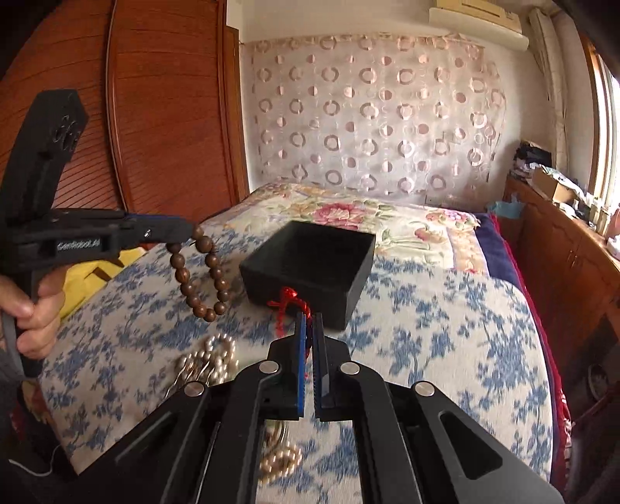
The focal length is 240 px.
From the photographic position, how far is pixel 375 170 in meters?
1.919

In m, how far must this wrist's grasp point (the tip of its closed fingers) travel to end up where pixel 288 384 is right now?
0.055

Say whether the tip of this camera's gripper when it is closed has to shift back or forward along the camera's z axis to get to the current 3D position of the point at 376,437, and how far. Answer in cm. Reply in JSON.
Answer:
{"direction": "back", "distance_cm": 8.1}

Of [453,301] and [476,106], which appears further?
[476,106]

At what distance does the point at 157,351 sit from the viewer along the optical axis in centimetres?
22.4

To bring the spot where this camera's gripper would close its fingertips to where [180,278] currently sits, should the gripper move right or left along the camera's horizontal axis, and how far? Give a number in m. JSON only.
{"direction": "left", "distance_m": 0.104}

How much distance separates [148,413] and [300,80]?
7.547ft

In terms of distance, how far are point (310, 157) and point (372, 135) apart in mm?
608

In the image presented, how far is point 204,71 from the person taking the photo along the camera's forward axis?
34.14 inches

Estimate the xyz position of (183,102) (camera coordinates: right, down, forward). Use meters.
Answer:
(-0.601, -0.761, 0.841)

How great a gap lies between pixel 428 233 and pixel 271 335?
100.7cm

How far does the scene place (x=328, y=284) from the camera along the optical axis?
30.2cm

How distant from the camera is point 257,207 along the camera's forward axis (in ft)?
3.965

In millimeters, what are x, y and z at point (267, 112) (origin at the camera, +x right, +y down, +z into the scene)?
(-389, -1404, 1917)

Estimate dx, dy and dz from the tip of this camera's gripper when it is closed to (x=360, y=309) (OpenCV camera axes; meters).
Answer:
(0.061, 0.020, 0.146)

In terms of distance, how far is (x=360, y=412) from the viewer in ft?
0.201

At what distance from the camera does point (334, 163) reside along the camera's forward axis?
201.1 centimetres

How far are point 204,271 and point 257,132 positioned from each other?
2166 millimetres

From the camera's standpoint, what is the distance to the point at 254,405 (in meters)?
0.061

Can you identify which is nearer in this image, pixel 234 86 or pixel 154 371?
pixel 154 371

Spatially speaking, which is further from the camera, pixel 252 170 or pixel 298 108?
pixel 252 170

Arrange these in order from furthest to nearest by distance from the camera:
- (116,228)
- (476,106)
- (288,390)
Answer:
1. (476,106)
2. (116,228)
3. (288,390)

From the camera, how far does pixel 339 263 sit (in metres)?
0.339

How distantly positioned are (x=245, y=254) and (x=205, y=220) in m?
0.964

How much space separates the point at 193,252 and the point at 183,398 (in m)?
0.391

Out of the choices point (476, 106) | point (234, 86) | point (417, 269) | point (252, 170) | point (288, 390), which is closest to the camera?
point (288, 390)

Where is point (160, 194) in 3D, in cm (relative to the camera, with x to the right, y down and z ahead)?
(-66.3, -29.8, 89.1)
